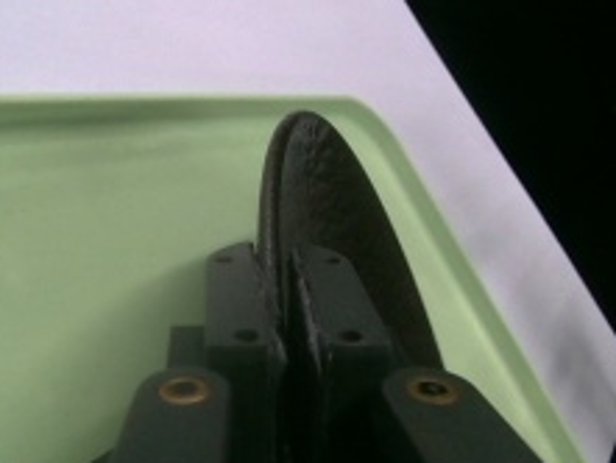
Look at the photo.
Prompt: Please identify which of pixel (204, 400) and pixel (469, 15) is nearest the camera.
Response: pixel (204, 400)

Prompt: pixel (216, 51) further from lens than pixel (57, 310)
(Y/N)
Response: Y

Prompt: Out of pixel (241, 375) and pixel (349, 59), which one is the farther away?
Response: pixel (349, 59)

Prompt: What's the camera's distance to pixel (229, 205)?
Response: 23.3 cm

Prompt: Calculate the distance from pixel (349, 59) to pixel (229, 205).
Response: 20.6 cm

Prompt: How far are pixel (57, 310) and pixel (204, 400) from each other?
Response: 10.2 cm

